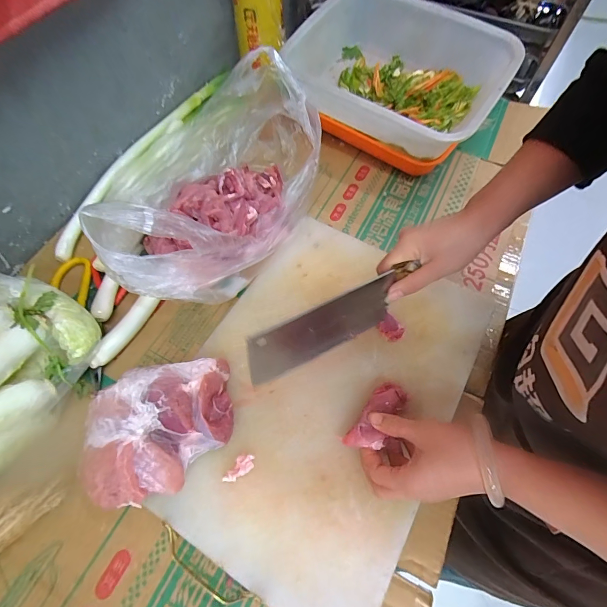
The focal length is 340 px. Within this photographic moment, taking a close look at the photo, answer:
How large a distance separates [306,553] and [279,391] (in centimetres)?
16.5

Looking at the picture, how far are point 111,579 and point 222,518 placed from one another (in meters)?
0.124

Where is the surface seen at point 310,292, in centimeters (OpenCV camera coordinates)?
(1.0, -1.6, 49.3)

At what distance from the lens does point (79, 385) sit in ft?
1.345

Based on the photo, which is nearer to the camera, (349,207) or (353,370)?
(353,370)

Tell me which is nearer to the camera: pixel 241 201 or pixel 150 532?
pixel 150 532

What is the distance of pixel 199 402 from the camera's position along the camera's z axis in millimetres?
375

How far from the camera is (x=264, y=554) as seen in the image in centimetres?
34.4

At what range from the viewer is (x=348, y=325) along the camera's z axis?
0.384 m

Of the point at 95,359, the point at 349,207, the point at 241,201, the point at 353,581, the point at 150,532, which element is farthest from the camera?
the point at 349,207

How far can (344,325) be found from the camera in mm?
377

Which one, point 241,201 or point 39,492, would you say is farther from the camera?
point 241,201

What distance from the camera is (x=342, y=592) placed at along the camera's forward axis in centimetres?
32.7

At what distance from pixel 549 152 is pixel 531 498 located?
30.4 centimetres

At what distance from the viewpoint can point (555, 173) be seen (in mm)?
326

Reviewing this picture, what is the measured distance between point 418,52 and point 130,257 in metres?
0.628

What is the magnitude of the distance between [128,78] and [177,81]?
4.33 inches

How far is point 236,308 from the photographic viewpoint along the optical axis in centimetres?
47.6

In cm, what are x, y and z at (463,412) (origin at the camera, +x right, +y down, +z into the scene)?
(19.1, 13.1, 41.1)

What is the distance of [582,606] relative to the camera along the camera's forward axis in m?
0.348

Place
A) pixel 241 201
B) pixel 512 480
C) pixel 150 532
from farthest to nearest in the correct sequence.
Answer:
1. pixel 241 201
2. pixel 150 532
3. pixel 512 480

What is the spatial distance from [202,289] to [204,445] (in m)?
0.182

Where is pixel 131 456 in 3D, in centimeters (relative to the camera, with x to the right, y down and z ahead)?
(-16.9, 15.1, 33.9)
